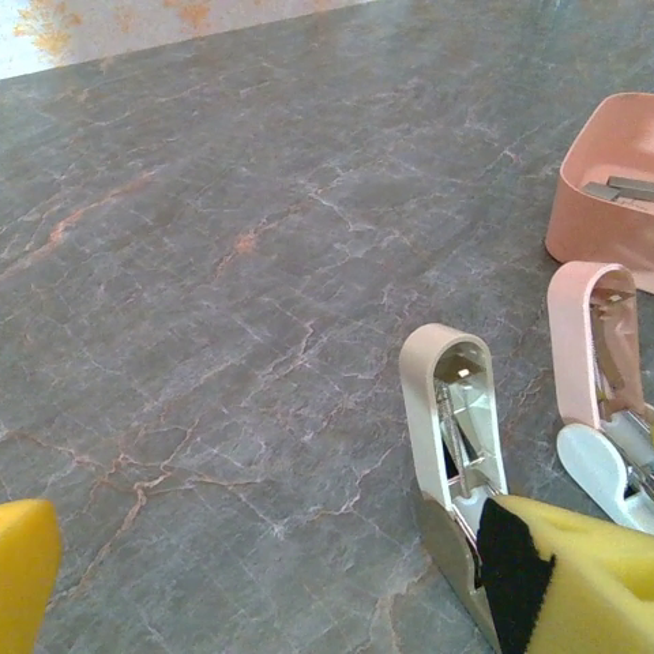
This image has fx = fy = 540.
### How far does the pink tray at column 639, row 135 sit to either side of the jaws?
Right by 8.8 in.

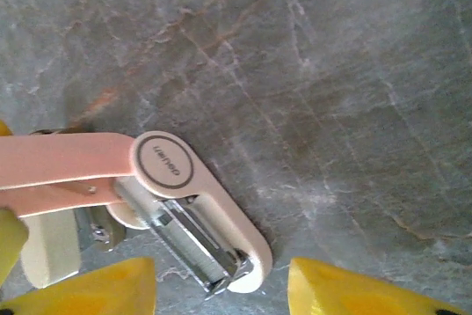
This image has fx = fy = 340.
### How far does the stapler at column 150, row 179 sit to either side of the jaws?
Left by 0.9 in.

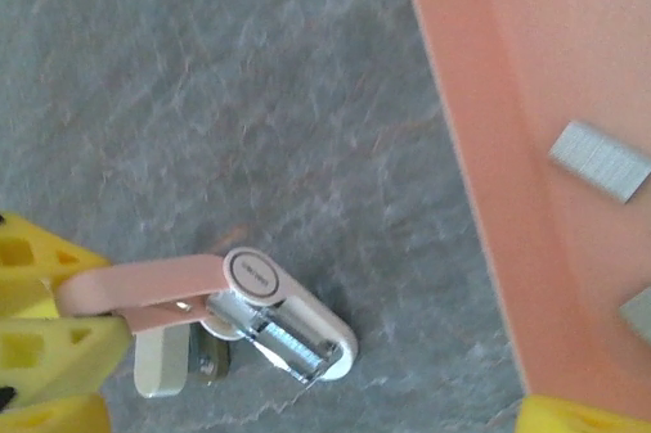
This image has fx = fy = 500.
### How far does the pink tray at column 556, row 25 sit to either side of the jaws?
Right by 2.9 in.

